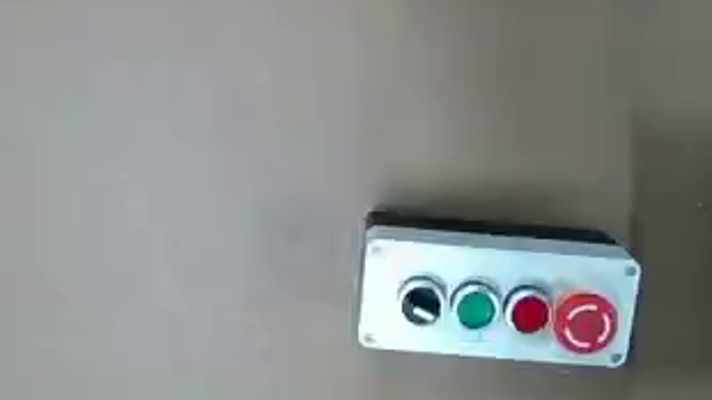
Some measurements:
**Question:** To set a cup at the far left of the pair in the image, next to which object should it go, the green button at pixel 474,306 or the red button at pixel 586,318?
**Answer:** The green button

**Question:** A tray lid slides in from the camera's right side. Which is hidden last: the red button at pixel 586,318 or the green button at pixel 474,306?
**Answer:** The green button

